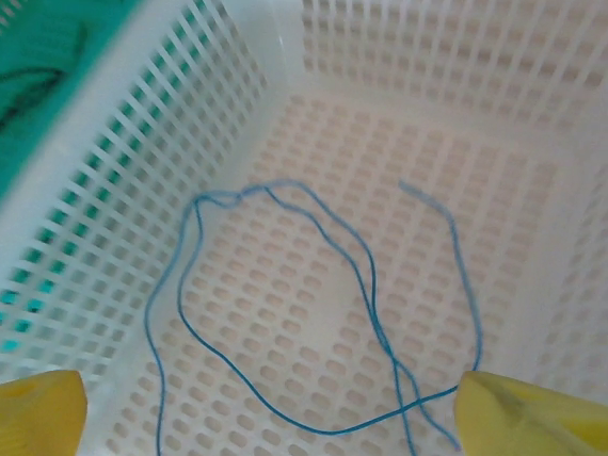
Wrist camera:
State the up/down offset of the white basket located at column 464, row 93 from the gripper's pointing line in the end effector's frame. No need to be exact.
41 millimetres up

State the up/down offset of the teal basket located at column 9, row 50 from the gripper's pointing line in the end effector's frame. No need to be exact.
59 millimetres up

Give me the depth of the teal basket located at column 9, row 50. No need to be exact.
roughly 376 millimetres

Right or left: which way to slide the gripper toward the teal basket located at column 9, row 50?
left

Along the gripper's forward direction, how far do the fingertips have left to the white basket located at column 464, row 93? No need to be exact.
roughly 190 millimetres

State the lateral offset of the white basket located at column 464, row 93 with respect to the gripper tips. No need to be exact.
114 millimetres to the right

